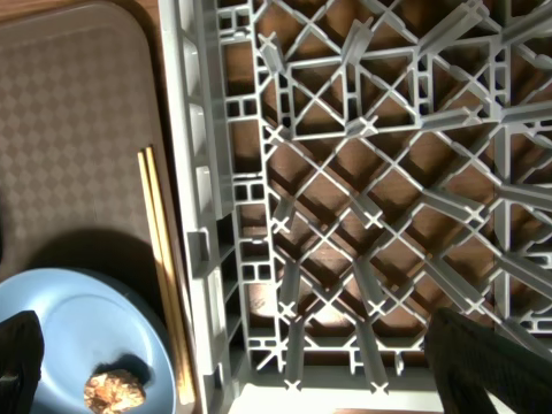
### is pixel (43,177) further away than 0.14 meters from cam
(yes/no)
Yes.

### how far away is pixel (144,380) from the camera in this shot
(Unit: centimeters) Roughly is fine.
35

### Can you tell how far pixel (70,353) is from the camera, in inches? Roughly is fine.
14

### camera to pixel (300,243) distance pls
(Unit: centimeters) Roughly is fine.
32

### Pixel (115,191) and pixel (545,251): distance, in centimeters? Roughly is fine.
34

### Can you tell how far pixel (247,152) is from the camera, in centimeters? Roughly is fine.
31

